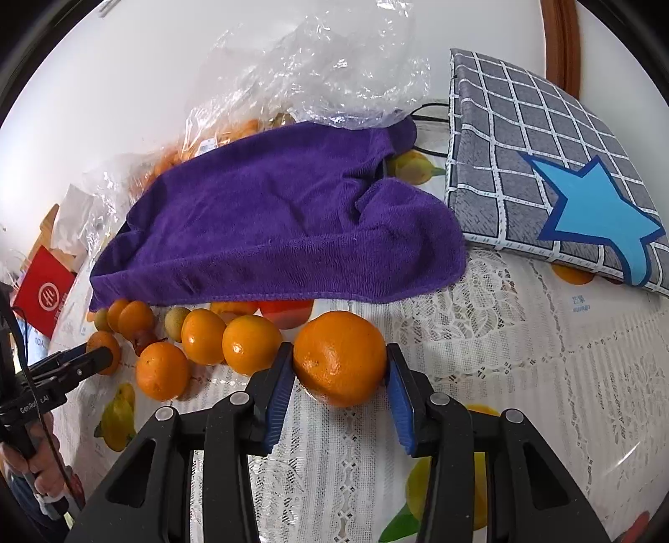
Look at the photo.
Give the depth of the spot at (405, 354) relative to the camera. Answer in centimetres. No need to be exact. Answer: Approximately 13 cm
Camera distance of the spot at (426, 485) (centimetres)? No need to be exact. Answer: Approximately 8 cm
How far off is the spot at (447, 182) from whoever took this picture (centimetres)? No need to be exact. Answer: Approximately 17 cm
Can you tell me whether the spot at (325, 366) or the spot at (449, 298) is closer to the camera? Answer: The spot at (325, 366)
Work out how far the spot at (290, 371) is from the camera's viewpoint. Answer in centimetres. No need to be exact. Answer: Approximately 10 cm
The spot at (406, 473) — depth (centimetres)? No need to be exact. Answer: Approximately 9 cm
